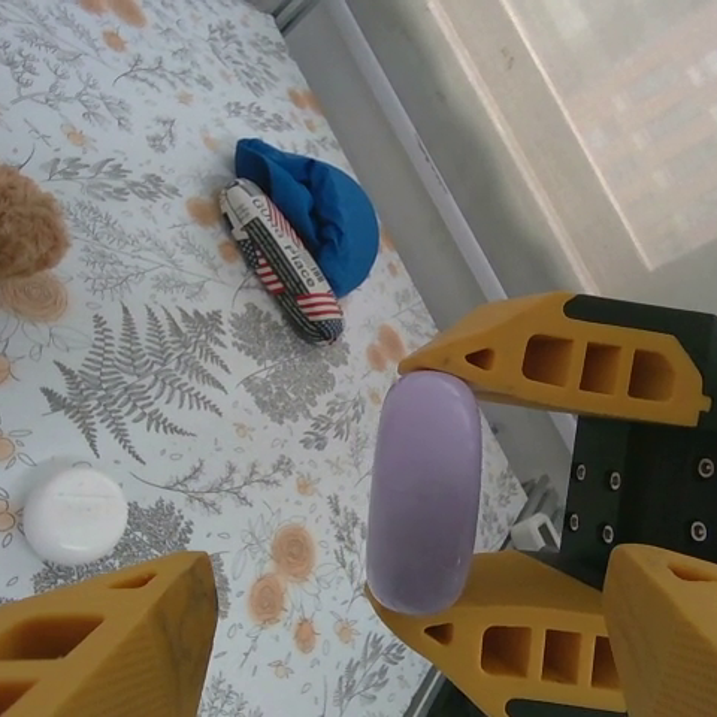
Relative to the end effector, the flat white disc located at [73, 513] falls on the left.
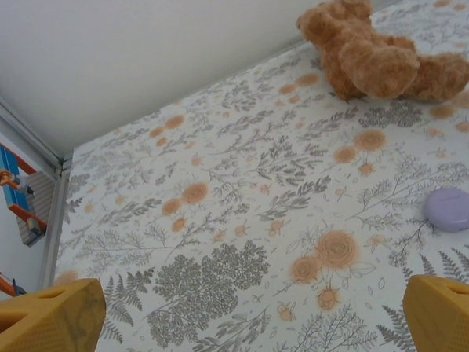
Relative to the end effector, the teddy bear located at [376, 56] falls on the right.
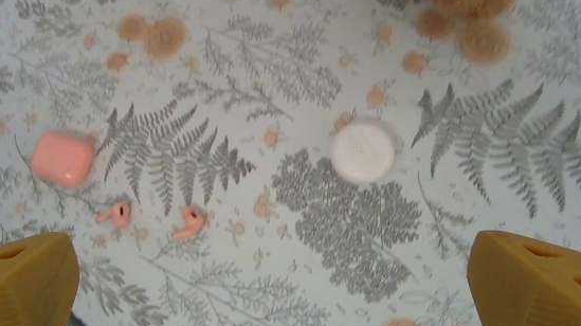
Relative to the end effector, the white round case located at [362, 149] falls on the right.
